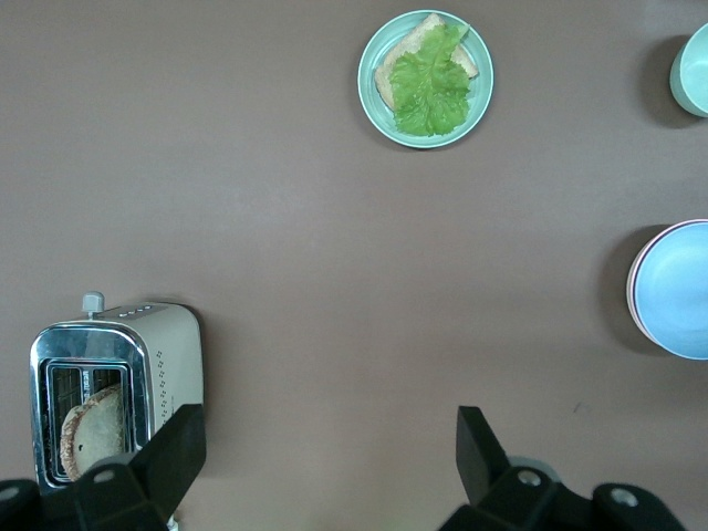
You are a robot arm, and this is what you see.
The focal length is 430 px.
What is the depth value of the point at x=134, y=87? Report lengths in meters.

0.663 m

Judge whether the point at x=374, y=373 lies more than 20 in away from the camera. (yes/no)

Yes

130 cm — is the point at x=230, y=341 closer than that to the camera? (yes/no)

Yes

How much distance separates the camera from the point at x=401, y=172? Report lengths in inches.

26.0 in

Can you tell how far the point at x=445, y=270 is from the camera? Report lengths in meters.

0.667 m

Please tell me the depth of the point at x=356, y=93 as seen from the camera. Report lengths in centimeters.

65.3 cm

